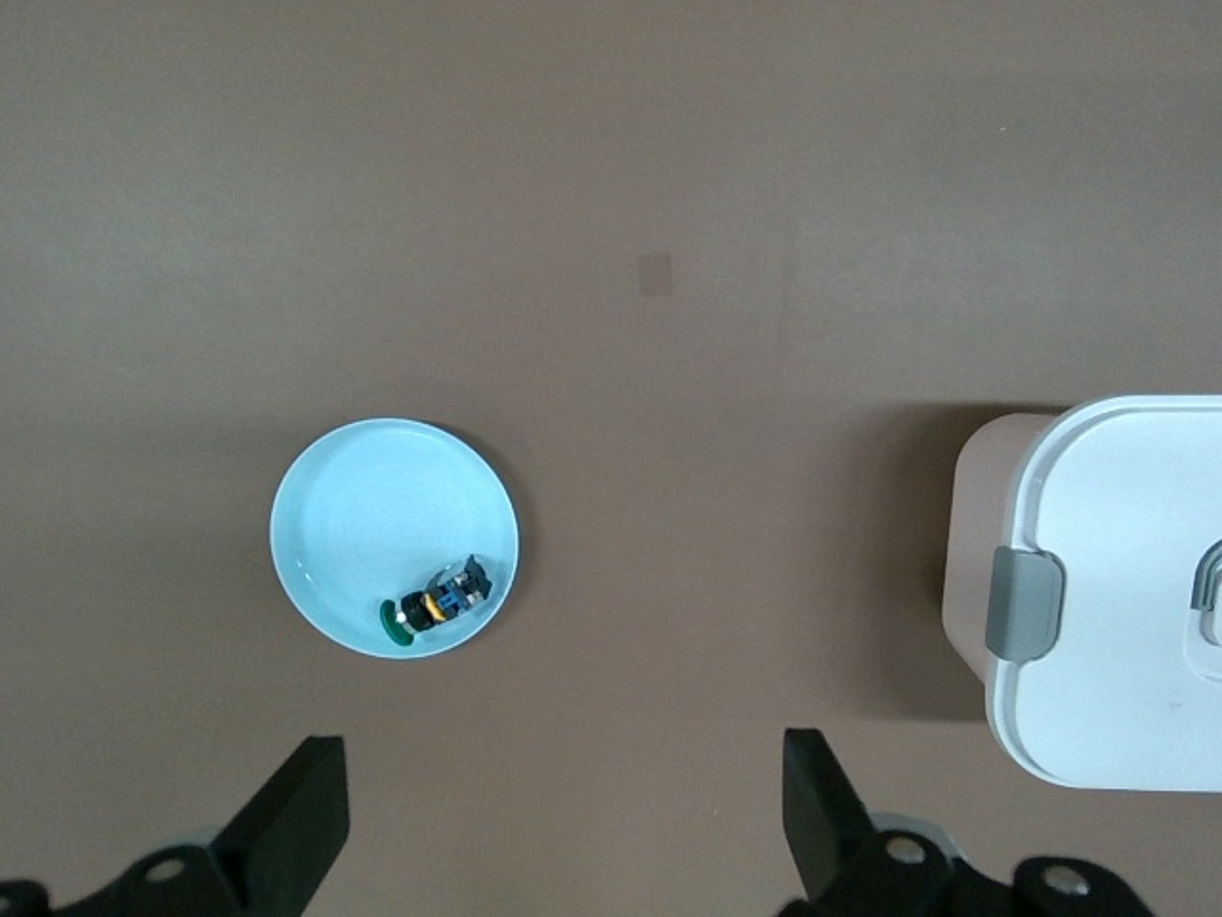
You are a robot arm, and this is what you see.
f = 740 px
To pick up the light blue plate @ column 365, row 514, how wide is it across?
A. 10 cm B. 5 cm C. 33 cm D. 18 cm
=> D.
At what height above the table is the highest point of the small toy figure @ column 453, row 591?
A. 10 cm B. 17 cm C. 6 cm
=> C.
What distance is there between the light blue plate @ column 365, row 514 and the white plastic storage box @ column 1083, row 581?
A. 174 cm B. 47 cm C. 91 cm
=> B.
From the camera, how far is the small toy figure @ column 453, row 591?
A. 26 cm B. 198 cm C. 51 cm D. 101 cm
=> C.
